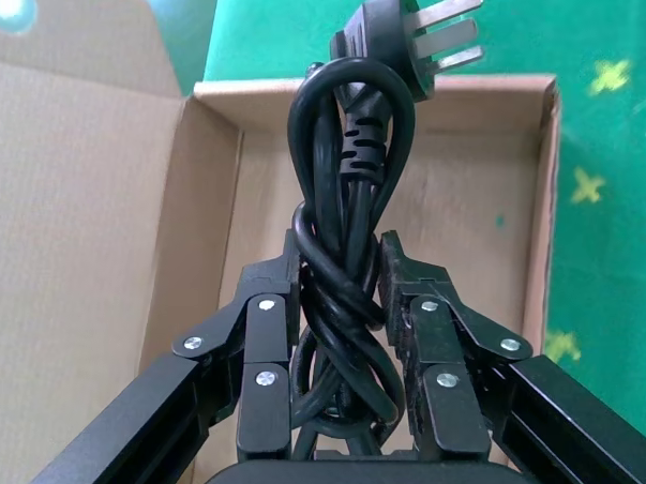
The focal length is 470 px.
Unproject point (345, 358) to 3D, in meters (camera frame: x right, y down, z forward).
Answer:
(0.007, 0.034, 0.138)

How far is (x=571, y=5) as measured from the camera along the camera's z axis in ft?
0.79

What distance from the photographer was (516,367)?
0.331 ft

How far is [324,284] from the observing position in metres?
0.14

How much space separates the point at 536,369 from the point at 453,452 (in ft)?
0.11

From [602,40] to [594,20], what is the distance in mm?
11

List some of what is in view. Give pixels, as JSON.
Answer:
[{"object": "coiled data cable", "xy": [348, 247]}, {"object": "box", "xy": [51, 216]}]

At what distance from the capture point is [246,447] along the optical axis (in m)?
0.08

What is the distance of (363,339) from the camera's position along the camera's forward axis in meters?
0.14

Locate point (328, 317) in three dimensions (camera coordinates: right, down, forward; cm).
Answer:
(0.1, 2.3, 13.9)

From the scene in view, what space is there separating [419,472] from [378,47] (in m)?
0.13

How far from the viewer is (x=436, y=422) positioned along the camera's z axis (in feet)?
0.28

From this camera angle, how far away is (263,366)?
0.10m

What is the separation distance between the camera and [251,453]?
0.259ft
